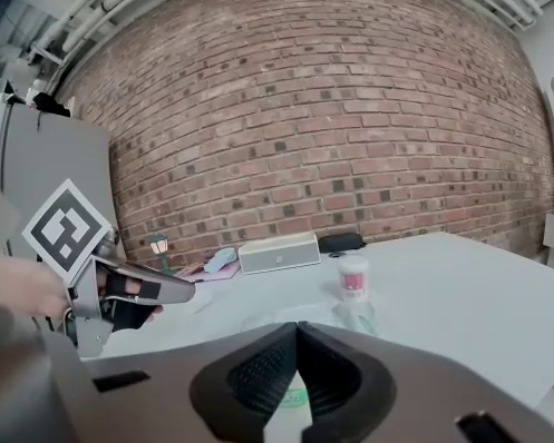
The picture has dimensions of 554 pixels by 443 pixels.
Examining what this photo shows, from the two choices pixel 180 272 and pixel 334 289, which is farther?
pixel 180 272

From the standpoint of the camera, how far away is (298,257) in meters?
0.475

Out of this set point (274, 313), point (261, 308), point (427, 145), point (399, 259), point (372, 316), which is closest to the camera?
point (372, 316)

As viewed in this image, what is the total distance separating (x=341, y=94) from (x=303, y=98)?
0.144 metres

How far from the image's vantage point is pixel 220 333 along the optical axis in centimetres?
24.9

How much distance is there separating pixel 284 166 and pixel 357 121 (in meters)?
0.317

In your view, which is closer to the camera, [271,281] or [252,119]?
[271,281]

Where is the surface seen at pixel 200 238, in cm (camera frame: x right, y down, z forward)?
(-31.7, 6.6, 66.8)

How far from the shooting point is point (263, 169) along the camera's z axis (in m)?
0.603

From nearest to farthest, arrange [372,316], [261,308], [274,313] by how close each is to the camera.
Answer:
[372,316], [274,313], [261,308]

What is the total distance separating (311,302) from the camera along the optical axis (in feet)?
0.955

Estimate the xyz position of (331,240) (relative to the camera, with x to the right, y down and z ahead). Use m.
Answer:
(0.183, 0.064, 0.541)

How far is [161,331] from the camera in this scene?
0.272 m

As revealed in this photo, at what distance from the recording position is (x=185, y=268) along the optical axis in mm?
598

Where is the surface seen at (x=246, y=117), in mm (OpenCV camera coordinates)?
(-118, -389, 589)

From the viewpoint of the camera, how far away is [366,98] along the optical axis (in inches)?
20.48

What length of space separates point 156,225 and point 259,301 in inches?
25.07

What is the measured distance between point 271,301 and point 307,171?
0.444 metres

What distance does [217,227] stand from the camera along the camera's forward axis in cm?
65.2

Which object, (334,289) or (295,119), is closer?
(334,289)

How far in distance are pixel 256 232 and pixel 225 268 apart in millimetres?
181

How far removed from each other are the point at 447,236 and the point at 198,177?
969mm

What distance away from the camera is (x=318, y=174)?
1.901 ft
